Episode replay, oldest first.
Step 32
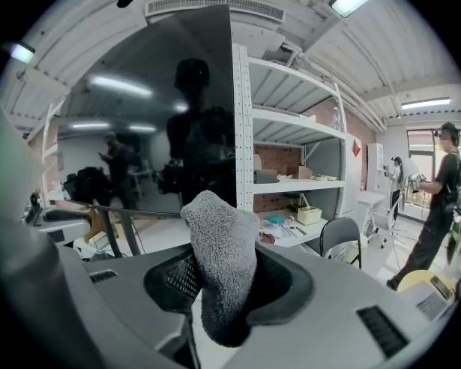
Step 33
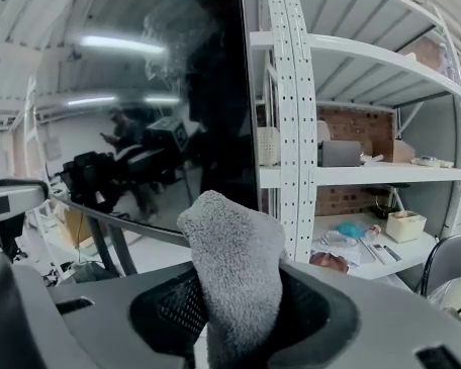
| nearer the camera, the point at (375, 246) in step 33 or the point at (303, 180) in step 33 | the point at (303, 180) in step 33 |
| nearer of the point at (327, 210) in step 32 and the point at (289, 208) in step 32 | the point at (327, 210) in step 32 |
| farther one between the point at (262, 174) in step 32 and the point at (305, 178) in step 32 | the point at (305, 178) in step 32 |
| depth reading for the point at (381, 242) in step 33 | 60 centimetres |
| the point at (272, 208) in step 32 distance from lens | 151 centimetres |
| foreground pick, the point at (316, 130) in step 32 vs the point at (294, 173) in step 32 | the point at (316, 130) in step 32 |
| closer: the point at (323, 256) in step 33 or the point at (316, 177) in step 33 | the point at (316, 177) in step 33 |
